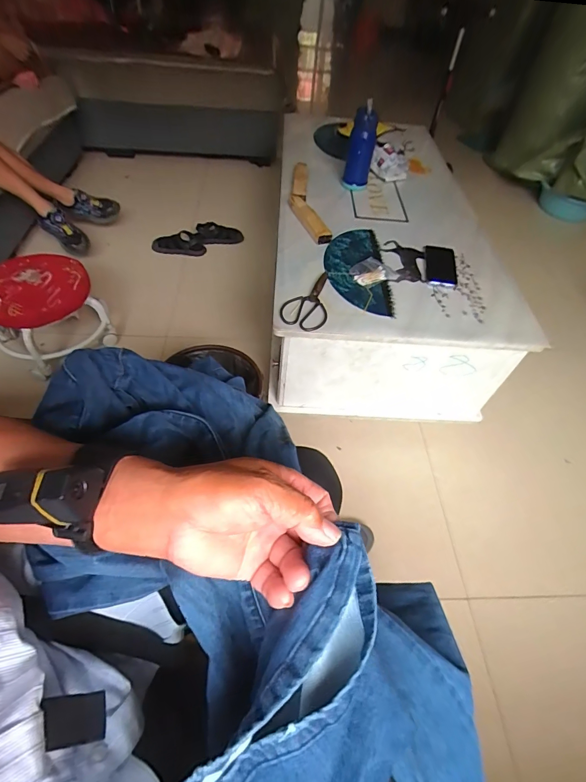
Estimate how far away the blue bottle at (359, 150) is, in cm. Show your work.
Opposite edges: (370, 98), (352, 189)
Actual span: about 27.2 cm
Span in the image = sqrt((370 - 352)^2 + (189 - 98)^2) = 93 px
Focal length: about 370 px
Depth = focal length * actual span / span in the image = 370 * 27.2 / 93 = 108.2 cm
